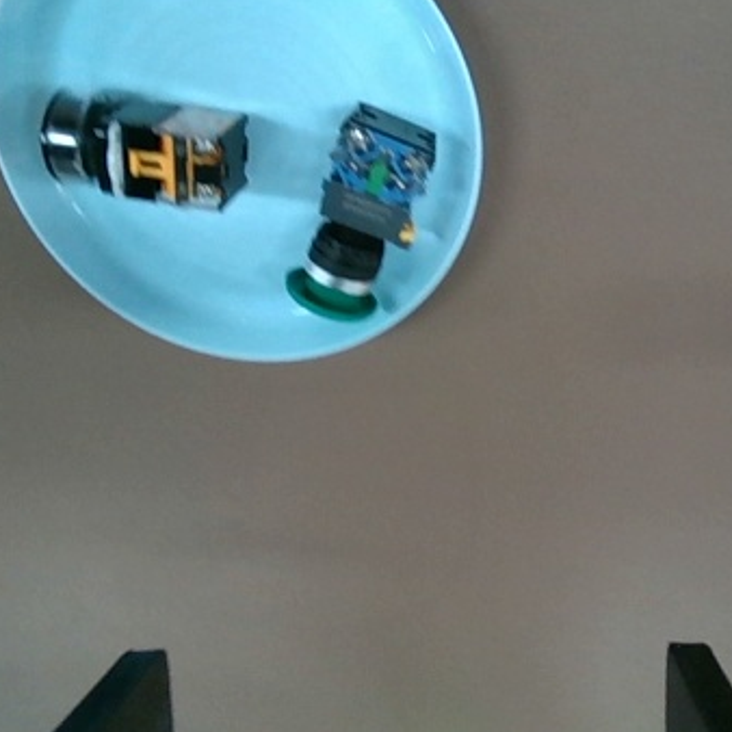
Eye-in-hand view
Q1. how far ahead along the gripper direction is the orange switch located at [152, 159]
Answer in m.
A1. ~0.14 m

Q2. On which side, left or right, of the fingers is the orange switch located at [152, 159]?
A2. Left

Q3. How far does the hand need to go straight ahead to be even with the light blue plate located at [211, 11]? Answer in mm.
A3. ~157 mm

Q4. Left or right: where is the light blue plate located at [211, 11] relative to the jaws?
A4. Left

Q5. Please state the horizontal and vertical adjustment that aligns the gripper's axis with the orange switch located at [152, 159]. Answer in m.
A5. 0.11 m left, 0.12 m up

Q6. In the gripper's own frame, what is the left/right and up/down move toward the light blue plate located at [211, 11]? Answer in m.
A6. 0.09 m left, 0.17 m up

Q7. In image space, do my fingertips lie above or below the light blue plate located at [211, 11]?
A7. Below

